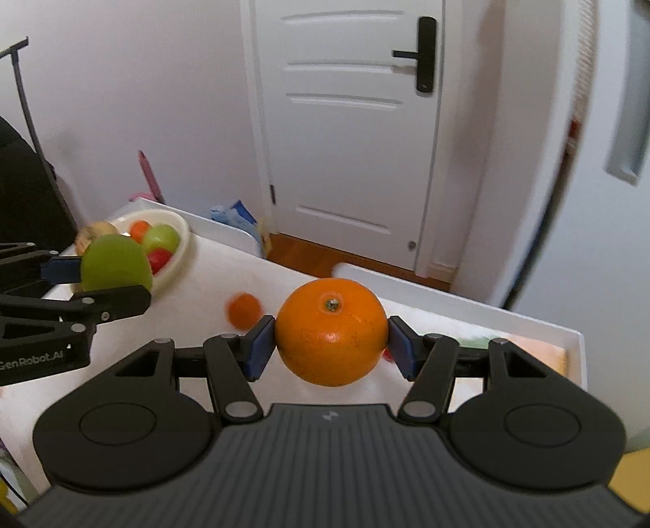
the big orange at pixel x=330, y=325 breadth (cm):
4.8
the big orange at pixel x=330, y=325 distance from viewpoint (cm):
11.8
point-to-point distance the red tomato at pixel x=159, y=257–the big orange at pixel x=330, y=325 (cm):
28.2
